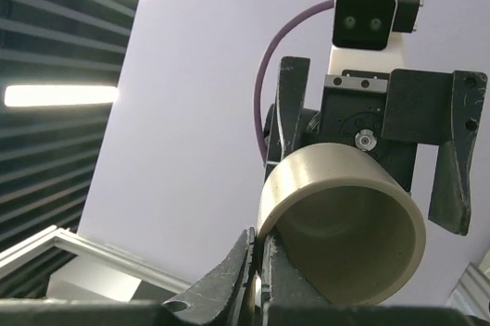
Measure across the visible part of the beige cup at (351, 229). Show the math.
Real size ≈ 7.1 cm
Edge pixels: (270, 173), (413, 273)
Size in the image = √((413 − 270)² + (273 − 173)²) = 174 px
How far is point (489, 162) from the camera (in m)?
0.731
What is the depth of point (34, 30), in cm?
252.9
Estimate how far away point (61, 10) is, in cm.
268.8
